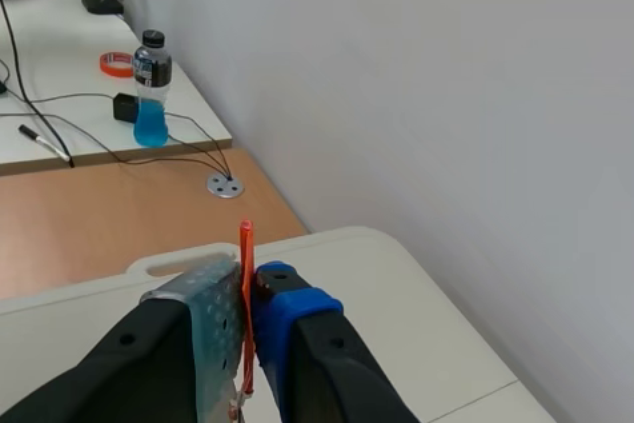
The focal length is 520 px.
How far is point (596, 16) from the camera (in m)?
0.495
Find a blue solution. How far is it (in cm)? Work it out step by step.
Pixel: (149, 130)
Edges: (151, 100), (151, 146)
Size in pixels = 146 − 100 = 46 px
True size ≈ 9.1 cm
Distance = focal length × true size ÷ size in pixels = 520 × 9.1 ÷ 46 = 102.9 cm
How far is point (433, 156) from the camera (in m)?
0.714
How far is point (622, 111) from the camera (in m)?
0.499
